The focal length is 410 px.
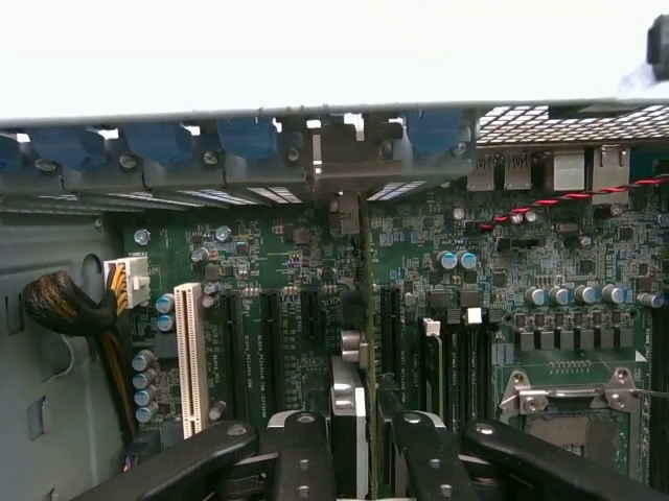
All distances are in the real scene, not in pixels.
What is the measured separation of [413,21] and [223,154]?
5.6 centimetres

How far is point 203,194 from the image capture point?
0.13 metres

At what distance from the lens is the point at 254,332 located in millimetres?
214

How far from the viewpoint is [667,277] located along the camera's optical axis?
21.4cm

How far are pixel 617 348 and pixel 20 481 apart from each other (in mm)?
275

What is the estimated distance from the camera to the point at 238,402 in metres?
0.21

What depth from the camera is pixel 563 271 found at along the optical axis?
213 mm

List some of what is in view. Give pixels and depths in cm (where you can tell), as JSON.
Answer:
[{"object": "gpu", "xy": [351, 401]}, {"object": "green motherboard", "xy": [281, 271], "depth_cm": 21.2}]

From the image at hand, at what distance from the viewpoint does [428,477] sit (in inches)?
3.11

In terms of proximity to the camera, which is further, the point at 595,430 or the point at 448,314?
the point at 595,430

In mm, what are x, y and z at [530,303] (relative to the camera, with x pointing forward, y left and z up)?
(213, -102, -25)

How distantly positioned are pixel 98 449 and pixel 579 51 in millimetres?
234

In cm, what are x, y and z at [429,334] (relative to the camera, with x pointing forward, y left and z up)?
(19.5, -4.5, -3.7)

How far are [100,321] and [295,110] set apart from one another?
13.8 cm

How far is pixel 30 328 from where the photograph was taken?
0.506 ft

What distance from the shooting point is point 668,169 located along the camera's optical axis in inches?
8.09

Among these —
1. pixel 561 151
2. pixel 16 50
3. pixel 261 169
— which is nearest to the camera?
pixel 16 50

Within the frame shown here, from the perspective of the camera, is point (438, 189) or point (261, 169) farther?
point (438, 189)
